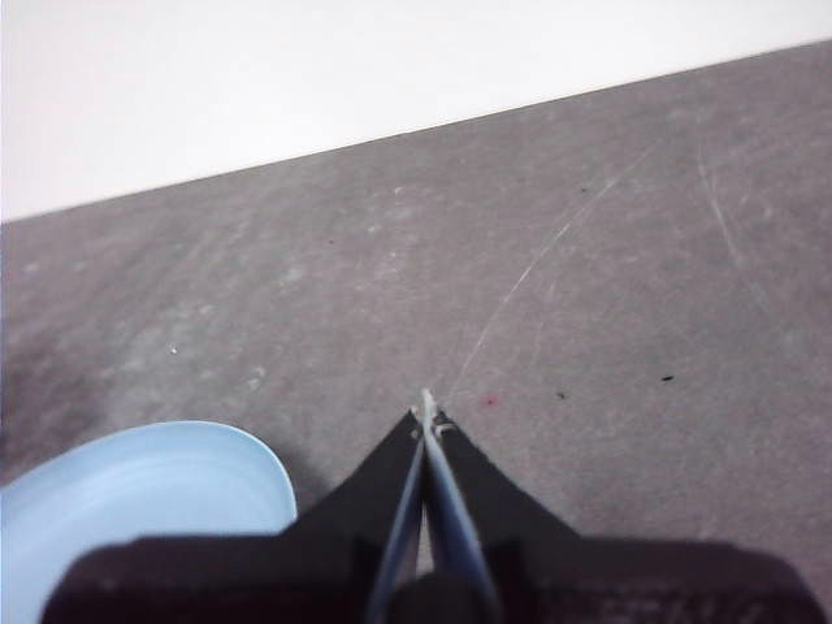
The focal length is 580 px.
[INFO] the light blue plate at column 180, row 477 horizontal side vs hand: left
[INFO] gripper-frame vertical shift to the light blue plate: 12.0 centimetres down
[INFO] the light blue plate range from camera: 30.7 centimetres
